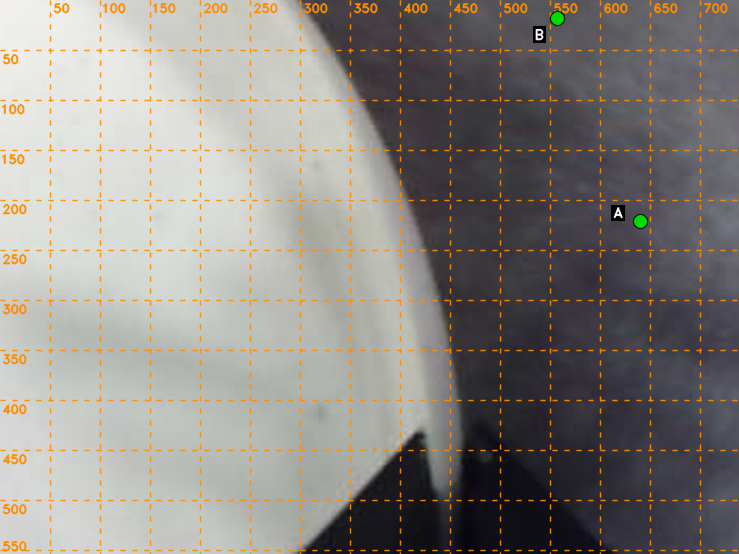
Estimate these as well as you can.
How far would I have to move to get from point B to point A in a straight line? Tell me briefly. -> Around 1.4in, point to point.
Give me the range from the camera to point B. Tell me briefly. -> Depth: 6.1in.
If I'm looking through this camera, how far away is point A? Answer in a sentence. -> It's about 5.9in away.
